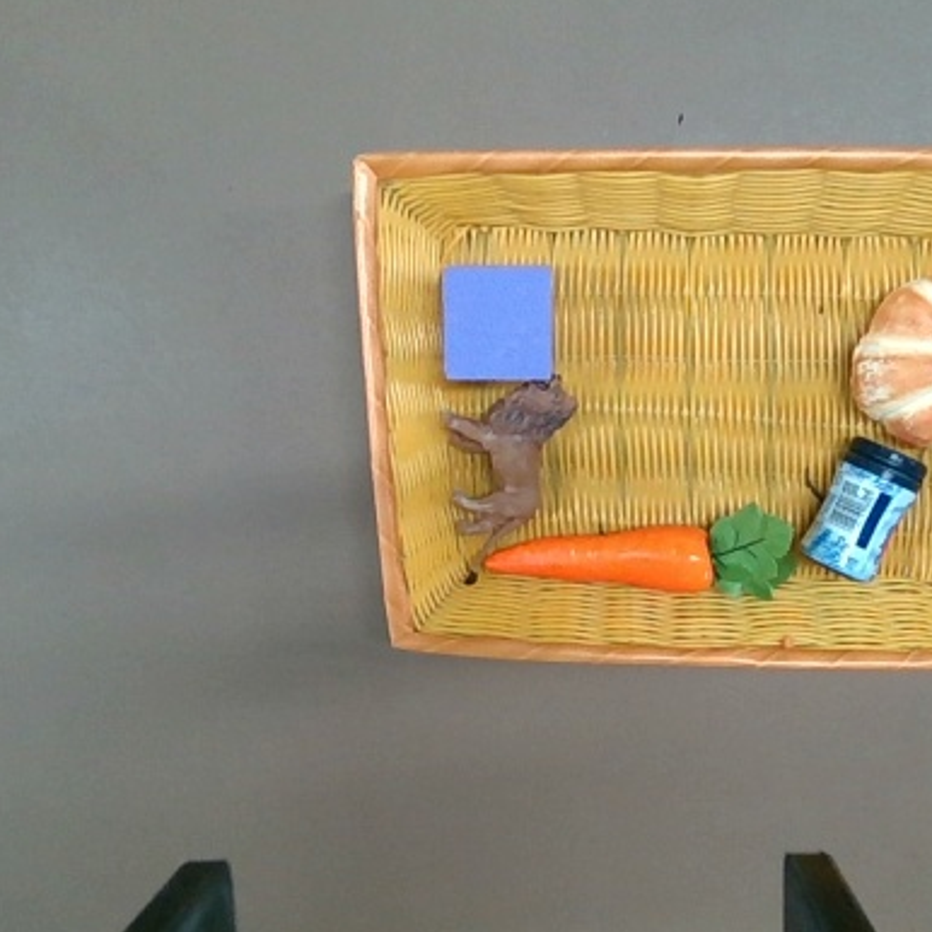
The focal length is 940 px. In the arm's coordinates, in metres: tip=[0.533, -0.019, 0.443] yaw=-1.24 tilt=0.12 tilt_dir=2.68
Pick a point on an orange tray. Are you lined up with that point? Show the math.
Orange tray: at (713, 165)
Spot straight below the gripper: (611, 487)
Offset right in the image ≈ 0.056 m
Offset up in the image ≈ 0.181 m
Image right, in the arm's axes = (cos(yaw), sin(yaw)) = (cos(-1.24), sin(-1.24)) = (0.325, -0.946)
Image up, in the arm's axes = (-sin(yaw), cos(yaw)) = (0.946, 0.325)
Move = offset right * image right + offset up * image up = 0.056 * (0.325, -0.946) + 0.181 * (0.946, 0.325) = (0.189, 0.006) m
New position = tip + move = (0.533, -0.019) + (0.189, 0.006) = (0.722, -0.013) m
Distance to move = sqrt(0.189^2 + 0.006^2) = 0.189 m
Lined up (within 0.02 m)? 0.189 >= 0.02, so no
